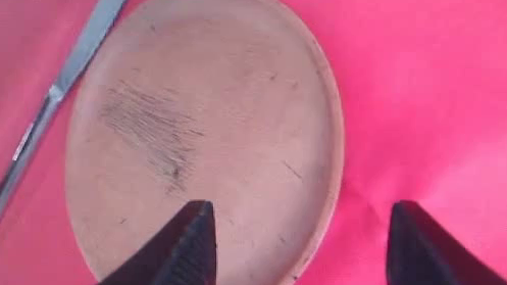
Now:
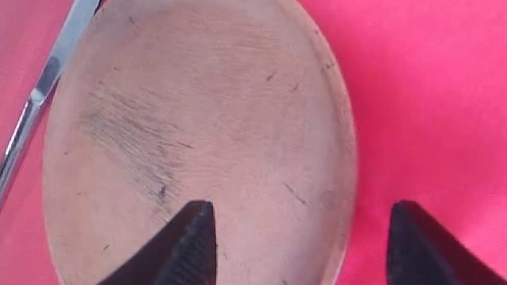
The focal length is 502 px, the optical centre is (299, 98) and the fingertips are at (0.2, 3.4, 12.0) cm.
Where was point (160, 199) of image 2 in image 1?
[174, 179]
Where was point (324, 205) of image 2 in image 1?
[317, 178]
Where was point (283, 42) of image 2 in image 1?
[285, 49]
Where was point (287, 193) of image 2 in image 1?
[285, 169]
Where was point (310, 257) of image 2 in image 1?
[304, 219]
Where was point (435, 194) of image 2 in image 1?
[405, 167]
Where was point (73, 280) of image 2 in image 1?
[93, 248]
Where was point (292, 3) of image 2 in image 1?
[294, 18]
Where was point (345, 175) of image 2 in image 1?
[334, 155]
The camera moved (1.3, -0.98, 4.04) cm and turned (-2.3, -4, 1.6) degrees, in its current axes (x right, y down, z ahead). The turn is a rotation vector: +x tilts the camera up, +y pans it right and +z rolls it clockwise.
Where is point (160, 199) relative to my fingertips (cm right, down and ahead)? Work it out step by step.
In image 1: (174, 179)
Lens distortion: small
With the camera's turn undone = (174, 179) rotated by (2.3, 4, -1.6) degrees = (213, 160)
Disparity in x = 213 - 160 = 53 px
Pixels from centre = 213 - 299 = -86 px
Depth = (focal length · move right - pixels from centre · move ahead) / disparity = (502 · 1.3 - (-86) · 4.04) / 53 = (652.6 - (-347.44)) / 53 = 1000.04 / 53 = 18.9 cm
Right of the camera = (x - centre x) · depth / focal length = (160 - 299) · 18.9 / 502 = -5.2 cm
Down from the camera = (y - centre y) · depth / focal length = (199 - 98) · 18.9 / 502 = 3.8 cm
From the fingertips = (right, down, depth) - fingertips = (-5.2, 3.8, 18.9) - (0.2, 3.4, 12.0) = (-5.4, 0.4, 6.9) cm
Would closing now pinch that exact spot? no
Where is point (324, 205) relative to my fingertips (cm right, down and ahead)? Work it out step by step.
In image 1: (317, 178)
Lens distortion: small
With the camera's turn undone = (317, 178) rotated by (2.3, 4, -1.6) degrees = (354, 157)
Disparity in y = 157 - 205 = -48 px
Pixels from centre = 157 - 98 = 59 px
Depth = (focal length · move down - pixels from centre · move ahead) / disparity = (502 · (-0.98) - 59 · 4.04) / (-48) = (-491.96 - 238.36) / (-48) = -730.32 / (-48) = 15.2 cm
Right of the camera = (x - centre x) · depth / focal length = (324 - 299) · 15.2 / 502 = 0.8 cm
Down from the camera = (y - centre y) · depth / focal length = (205 - 98) · 15.2 / 502 = 3.2 cm
From the fingertips = (right, down, depth) - fingertips = (0.8, 3.2, 15.2) - (0.2, 3.4, 12.0) = (0.6, -0.2, 3.2) cm
Would closing now pinch that exact spot? no
